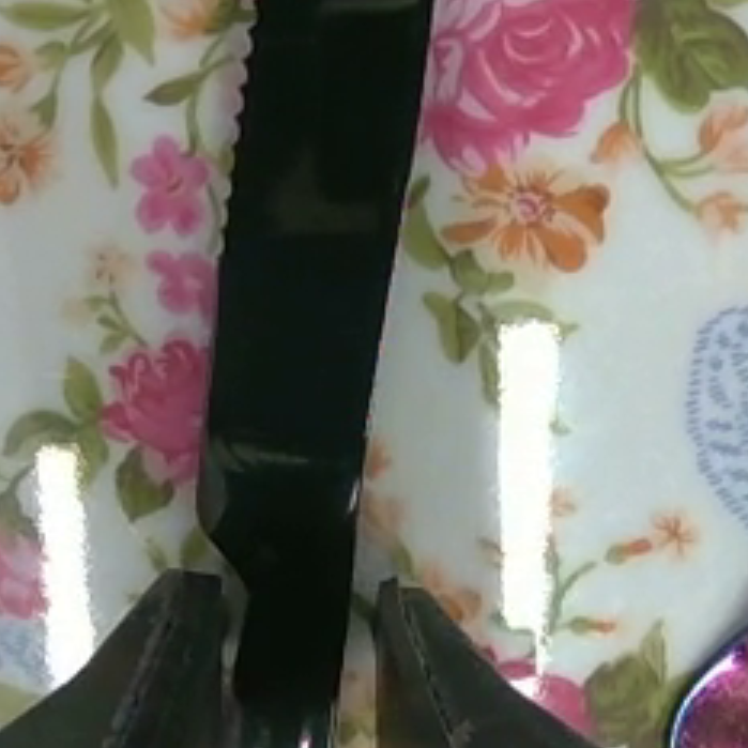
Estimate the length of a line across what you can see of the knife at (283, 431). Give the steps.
Physical size ≈ 1.8 cm
Edge pixels: (206, 422), (365, 442)
Size in pixels = √((365 - 206)² + (442 - 422)²) = 160 px
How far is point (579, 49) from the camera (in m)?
0.136
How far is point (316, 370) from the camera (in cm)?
13.8
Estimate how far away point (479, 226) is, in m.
0.141
